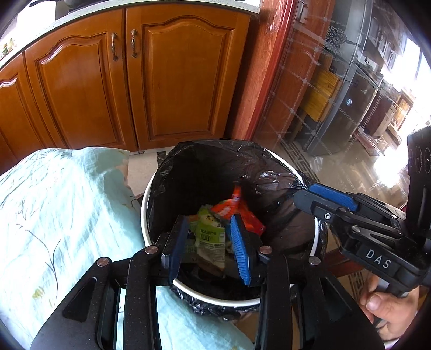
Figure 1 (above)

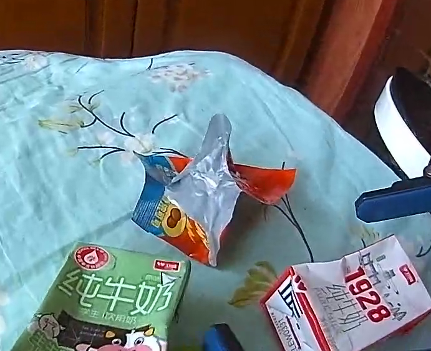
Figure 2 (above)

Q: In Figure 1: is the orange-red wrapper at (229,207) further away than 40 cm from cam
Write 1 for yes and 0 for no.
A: 0
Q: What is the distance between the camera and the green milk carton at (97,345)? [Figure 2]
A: Roughly 9.7 cm
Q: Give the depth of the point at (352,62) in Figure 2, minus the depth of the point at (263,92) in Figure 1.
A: 32.7 cm
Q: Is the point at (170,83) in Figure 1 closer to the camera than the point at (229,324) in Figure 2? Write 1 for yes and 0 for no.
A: 0
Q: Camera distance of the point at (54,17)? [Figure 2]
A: Roughly 65.5 cm
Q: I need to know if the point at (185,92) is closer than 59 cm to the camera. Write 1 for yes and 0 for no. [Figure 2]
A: 1
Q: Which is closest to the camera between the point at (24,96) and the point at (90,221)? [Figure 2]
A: The point at (90,221)
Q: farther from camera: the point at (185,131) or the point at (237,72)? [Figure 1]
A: The point at (185,131)
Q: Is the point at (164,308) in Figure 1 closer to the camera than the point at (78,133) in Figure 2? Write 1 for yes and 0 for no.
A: 1
